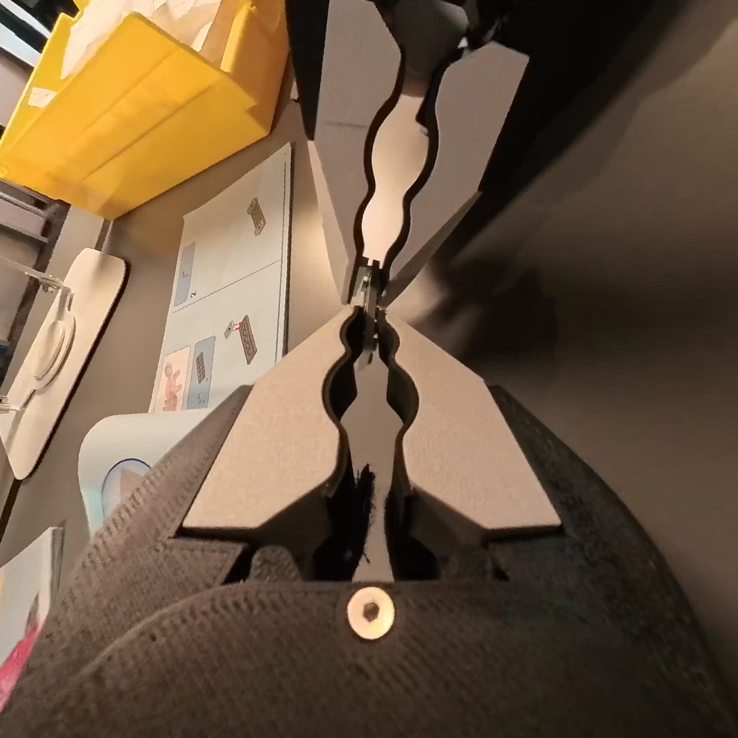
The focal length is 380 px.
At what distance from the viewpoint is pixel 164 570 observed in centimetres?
6.0

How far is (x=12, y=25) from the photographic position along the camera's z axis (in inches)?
63.14

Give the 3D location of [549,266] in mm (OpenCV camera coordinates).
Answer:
(69, -40, 144)

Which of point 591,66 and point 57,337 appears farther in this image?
point 57,337

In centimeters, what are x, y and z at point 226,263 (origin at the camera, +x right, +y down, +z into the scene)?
(-10.2, -7.6, 27.2)

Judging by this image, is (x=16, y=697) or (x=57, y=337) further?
(x=57, y=337)

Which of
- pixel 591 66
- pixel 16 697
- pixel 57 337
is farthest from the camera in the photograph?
pixel 57 337

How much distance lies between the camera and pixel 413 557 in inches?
5.69

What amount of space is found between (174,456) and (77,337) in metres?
0.396

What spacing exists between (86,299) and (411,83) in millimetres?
401

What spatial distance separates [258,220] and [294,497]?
24.1cm

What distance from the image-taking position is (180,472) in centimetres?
7.5

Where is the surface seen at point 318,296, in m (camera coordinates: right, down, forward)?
(-0.028, -0.041, 0.212)

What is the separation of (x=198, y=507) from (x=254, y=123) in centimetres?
29.8

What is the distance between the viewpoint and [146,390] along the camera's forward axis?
287 mm

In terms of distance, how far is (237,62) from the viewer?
0.242m

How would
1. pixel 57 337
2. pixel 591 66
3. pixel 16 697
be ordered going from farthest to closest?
pixel 57 337
pixel 591 66
pixel 16 697

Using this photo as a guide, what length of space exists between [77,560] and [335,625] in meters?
0.314

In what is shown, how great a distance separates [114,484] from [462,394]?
0.213 meters

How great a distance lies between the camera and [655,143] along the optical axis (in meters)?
0.133

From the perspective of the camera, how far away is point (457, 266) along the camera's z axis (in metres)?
0.166

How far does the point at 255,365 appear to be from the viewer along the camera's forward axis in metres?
0.223

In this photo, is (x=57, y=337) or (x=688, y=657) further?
(x=57, y=337)
